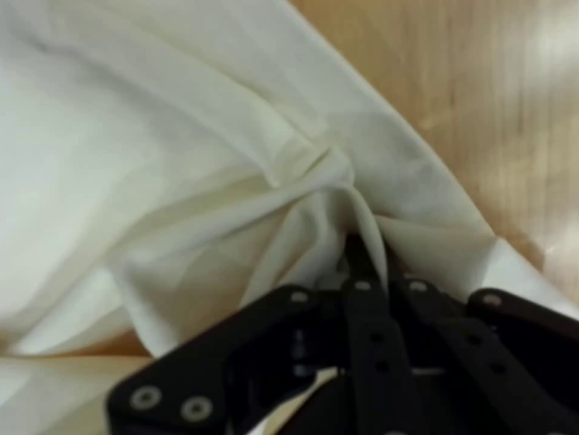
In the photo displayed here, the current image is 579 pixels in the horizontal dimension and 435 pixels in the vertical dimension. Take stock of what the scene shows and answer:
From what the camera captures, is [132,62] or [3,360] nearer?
[132,62]

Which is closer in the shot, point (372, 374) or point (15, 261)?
point (372, 374)

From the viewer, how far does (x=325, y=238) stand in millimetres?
158

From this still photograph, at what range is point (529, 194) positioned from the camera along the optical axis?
16.4 centimetres

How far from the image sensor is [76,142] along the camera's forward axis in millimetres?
156

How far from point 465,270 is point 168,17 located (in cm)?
12.7

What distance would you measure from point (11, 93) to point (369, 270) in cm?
13.3

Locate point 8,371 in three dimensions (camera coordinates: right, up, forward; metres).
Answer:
(-0.124, -0.068, 0.196)

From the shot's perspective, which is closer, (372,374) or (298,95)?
(372,374)

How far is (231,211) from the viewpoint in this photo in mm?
161

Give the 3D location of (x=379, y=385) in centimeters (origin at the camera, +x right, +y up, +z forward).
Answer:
(1.6, -3.0, 8.0)

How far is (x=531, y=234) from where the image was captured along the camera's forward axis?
6.86 inches

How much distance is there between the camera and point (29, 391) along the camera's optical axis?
0.20 meters

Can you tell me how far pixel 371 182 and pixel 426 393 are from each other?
3.31 inches

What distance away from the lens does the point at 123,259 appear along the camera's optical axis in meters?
0.17

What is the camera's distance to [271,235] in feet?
0.55

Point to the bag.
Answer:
(80, 121)

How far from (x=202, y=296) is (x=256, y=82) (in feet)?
0.27
